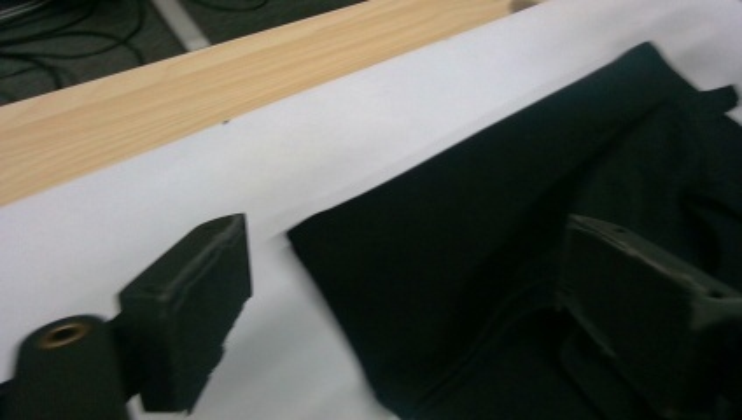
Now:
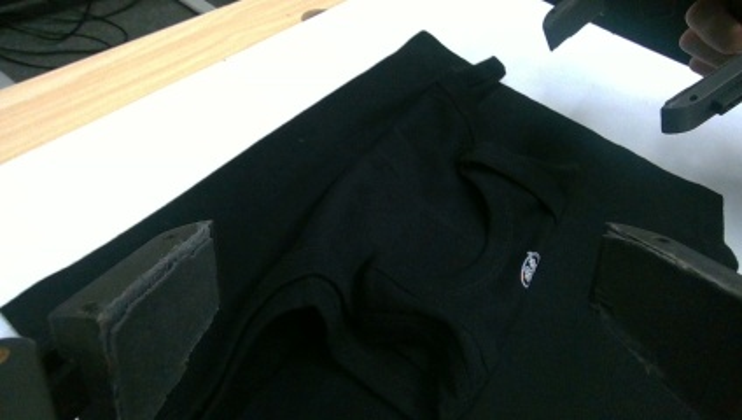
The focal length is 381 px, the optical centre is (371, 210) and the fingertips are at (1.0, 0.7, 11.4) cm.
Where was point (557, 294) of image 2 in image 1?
out of view
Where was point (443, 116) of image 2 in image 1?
[671, 140]
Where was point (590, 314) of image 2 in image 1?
out of view
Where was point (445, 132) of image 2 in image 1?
[673, 158]
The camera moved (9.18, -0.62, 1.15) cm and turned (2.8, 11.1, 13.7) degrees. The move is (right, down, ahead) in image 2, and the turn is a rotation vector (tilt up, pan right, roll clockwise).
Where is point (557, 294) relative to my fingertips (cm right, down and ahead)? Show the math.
Same point in image 1: out of view, so can't triangulate
Estimated depth ≈ 23.4 cm
Right of the camera = (x − centre x) × depth / focal length = (557 − 371) × 23.4 / 381 = 11.4 cm
Down from the camera = (y − centre y) × depth / focal length = (294 − 210) × 23.4 / 381 = 5.2 cm
From the fingertips = (right, down, depth) − fingertips = (11.4, 5.2, 23.4) − (1.0, 0.7, 11.4) = (10.4, 4.5, 12.0) cm
Between the fingers? no
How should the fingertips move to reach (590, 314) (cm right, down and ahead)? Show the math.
Same point in image 1: out of view, so can't triangulate
Estimated depth ≈ 23.0 cm
Right of the camera ≈ 13.4 cm
Down from the camera ≈ 6.3 cm
From the fingertips = (right, down, depth) − fingertips = (13.4, 6.3, 23.0) − (1.0, 0.7, 11.4) = (12.4, 5.6, 11.6) cm
Between the fingers? no
